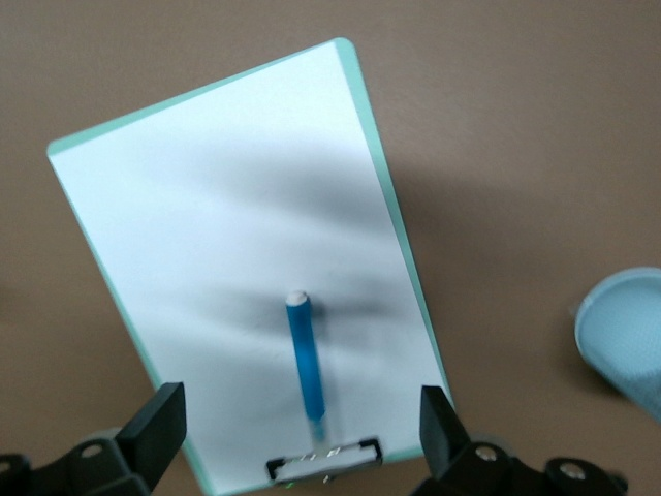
Prompt: Suppose the blue marker at pixel column 305, row 362 is rotated so it points at the pale blue cup at pixel column 626, row 332. Does it then point right or left in the camera's view?
Response: right

Prompt: If the blue marker at pixel column 305, row 362 drifted to the left in the image and the pale blue cup at pixel column 626, row 332 didn't move, would the two get closer horizontally?
Response: no

